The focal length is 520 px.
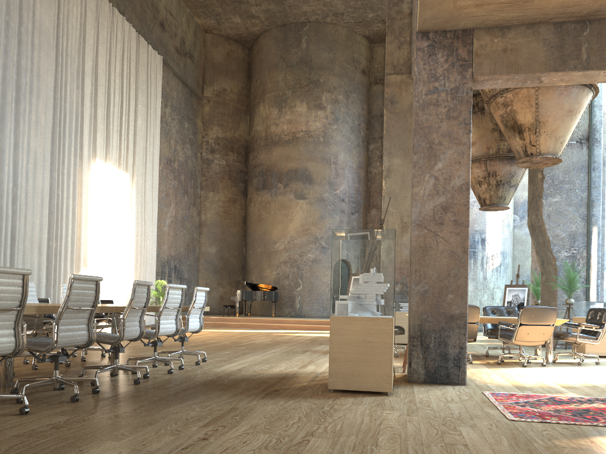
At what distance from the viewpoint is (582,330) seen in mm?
8375

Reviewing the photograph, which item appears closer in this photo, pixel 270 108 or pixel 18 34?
pixel 18 34

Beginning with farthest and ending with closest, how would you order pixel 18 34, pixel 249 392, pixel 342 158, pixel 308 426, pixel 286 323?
pixel 342 158
pixel 286 323
pixel 18 34
pixel 249 392
pixel 308 426

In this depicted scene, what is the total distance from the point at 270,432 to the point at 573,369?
580cm

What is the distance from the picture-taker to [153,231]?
16.5 m

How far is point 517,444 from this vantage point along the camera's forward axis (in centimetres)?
302

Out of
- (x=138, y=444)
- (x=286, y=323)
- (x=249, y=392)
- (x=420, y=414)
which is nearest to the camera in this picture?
(x=138, y=444)

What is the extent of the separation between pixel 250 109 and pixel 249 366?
17337 mm

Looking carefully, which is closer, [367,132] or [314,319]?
[314,319]

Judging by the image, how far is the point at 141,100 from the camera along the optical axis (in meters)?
16.1

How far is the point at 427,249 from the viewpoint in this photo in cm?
568

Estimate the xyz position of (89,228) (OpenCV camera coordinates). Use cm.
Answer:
(-534, 4, 1311)

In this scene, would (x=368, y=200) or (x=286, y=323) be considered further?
(x=368, y=200)

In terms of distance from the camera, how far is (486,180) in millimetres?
14438

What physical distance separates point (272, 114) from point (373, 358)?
17234mm

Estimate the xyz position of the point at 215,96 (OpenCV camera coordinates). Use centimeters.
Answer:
(-349, -515, 2175)

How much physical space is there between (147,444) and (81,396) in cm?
170

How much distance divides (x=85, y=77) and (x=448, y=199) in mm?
10786

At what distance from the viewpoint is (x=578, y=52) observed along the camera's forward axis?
5.71 m

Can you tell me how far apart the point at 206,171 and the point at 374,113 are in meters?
7.20

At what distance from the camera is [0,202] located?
1029 cm

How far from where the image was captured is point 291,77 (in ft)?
68.2

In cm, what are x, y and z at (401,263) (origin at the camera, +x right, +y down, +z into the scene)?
(239, 87, 1255)
